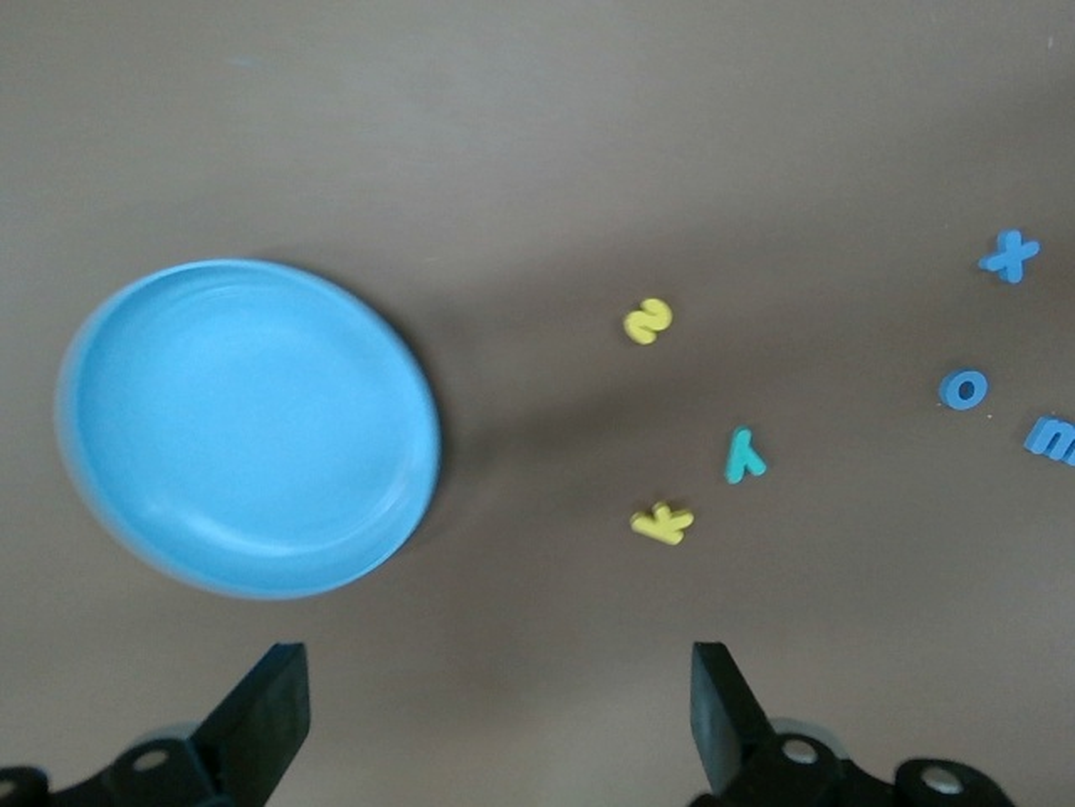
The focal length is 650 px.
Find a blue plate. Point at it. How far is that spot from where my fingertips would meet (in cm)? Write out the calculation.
Where the fingertips would meet: pixel (501, 657), depth ≈ 16.4 cm
Blue plate: pixel (247, 432), depth ≈ 37.2 cm
Ahead = object depth - fingertip depth = 37.2 - 16.4 = 20.8 cm
Right of the fingertips ≈ -15.9 cm
Down from the fingertips ≈ -5.0 cm
Distance = sqrt(ahead^2 + right^2 + down^2) = sqrt(20.8^2 + (-15.9)^2 + (-5.0)^2) = 26.7 cm
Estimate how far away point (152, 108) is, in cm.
32.3
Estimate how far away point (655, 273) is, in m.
0.361
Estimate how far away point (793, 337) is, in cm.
37.7
